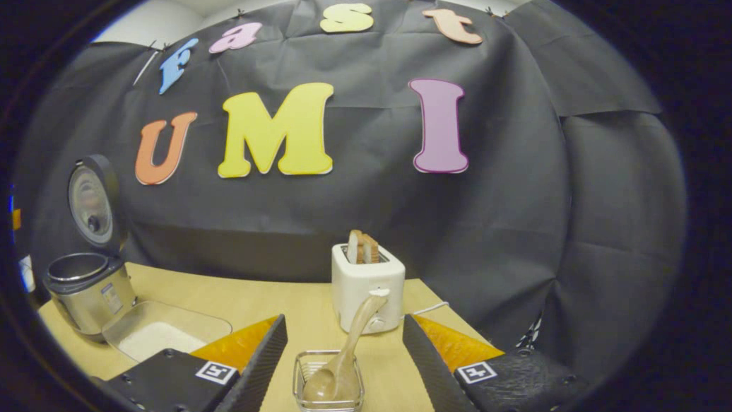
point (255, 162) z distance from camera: 0.604 meters.
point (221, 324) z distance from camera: 0.355 meters.
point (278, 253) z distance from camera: 0.615 meters.
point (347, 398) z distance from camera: 0.149 meters.
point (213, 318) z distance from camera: 0.372 meters.
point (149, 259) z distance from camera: 0.599 meters.
